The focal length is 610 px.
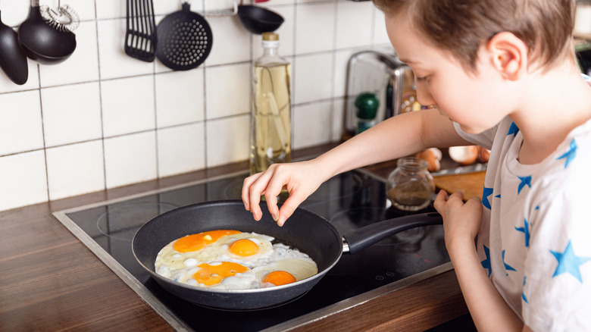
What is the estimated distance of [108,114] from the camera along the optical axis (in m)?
1.33

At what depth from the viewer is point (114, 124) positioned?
1.35 meters

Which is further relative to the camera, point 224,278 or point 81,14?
point 81,14

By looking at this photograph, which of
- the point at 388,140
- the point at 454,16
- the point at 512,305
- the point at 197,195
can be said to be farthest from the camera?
the point at 197,195

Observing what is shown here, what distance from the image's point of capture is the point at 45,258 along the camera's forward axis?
3.57 feet

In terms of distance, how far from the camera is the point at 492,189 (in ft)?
3.29

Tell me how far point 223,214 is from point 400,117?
1.32 feet

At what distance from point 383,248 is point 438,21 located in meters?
0.55

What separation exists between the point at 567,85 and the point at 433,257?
44 cm

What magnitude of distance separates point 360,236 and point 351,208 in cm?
33

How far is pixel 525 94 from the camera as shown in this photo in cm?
81

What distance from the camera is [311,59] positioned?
1.61 m

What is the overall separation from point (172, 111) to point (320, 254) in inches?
21.1

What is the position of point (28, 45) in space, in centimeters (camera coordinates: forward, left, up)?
(114, 50, 23)

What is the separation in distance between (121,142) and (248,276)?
1.75ft

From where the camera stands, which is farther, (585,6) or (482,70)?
(585,6)

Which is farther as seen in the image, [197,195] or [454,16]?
[197,195]

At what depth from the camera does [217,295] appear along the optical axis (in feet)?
2.95

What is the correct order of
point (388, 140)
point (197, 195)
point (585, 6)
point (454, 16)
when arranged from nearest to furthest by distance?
point (454, 16) < point (388, 140) < point (197, 195) < point (585, 6)

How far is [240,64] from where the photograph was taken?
149 cm

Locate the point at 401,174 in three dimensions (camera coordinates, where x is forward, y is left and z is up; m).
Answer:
(1.34, -0.24, -0.02)

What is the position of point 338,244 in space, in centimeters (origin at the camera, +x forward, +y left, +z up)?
(106, -7, -14)

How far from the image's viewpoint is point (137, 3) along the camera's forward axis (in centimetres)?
128
